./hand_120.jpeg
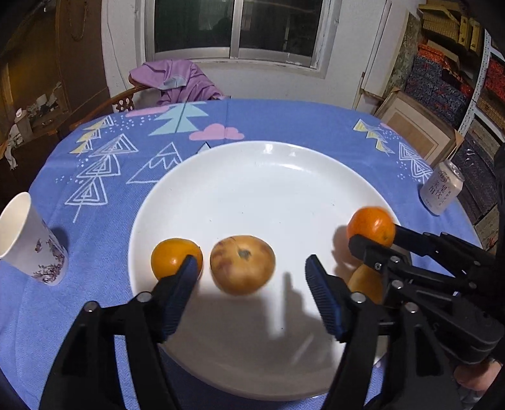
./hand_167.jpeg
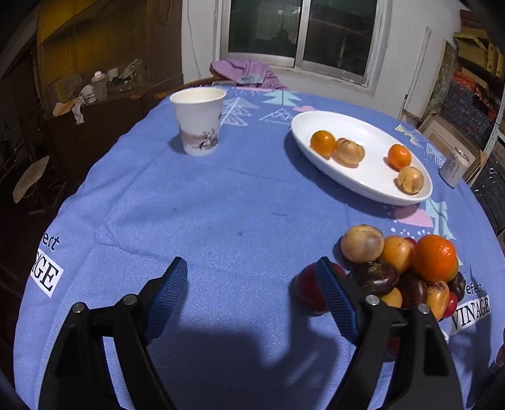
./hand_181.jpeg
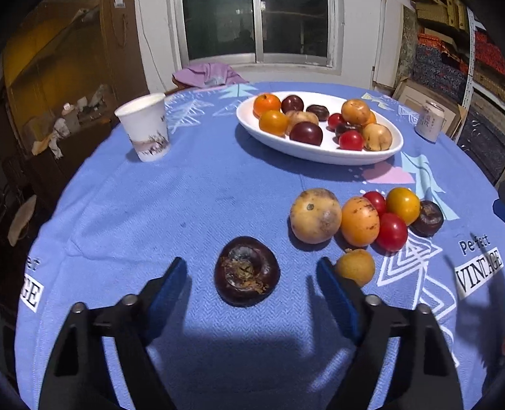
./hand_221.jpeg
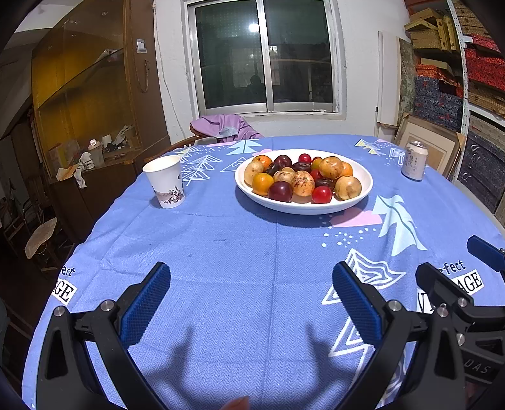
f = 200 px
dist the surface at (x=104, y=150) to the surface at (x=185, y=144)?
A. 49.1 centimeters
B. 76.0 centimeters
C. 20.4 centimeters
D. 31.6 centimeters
B
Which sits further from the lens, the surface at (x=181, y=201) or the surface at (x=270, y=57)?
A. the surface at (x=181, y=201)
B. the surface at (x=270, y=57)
B
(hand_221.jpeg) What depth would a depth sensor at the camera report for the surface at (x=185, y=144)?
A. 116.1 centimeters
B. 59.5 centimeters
A
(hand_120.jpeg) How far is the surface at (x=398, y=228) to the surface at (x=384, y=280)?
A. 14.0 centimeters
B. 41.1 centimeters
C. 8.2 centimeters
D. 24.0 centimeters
C
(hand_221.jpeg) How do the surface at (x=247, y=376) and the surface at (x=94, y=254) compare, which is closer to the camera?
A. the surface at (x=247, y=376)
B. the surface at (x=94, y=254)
A
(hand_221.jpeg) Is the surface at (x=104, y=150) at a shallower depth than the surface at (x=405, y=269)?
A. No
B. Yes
A
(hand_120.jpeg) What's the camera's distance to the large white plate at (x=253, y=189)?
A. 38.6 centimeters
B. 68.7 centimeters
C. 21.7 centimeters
C
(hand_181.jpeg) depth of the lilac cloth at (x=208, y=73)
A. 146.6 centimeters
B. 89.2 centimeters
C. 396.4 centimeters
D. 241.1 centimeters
B
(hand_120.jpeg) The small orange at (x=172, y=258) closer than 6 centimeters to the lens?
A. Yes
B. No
B
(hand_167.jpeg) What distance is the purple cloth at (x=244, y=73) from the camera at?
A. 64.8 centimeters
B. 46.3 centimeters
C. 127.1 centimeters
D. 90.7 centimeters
D
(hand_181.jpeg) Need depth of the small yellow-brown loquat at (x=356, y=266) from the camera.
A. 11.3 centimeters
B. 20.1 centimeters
A
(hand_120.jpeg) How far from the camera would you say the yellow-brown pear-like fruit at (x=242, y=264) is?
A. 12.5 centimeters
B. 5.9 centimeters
A
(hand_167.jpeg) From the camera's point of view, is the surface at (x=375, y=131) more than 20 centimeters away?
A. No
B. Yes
B
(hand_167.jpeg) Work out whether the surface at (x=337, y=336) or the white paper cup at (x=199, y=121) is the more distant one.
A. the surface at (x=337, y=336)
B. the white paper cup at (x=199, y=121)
B
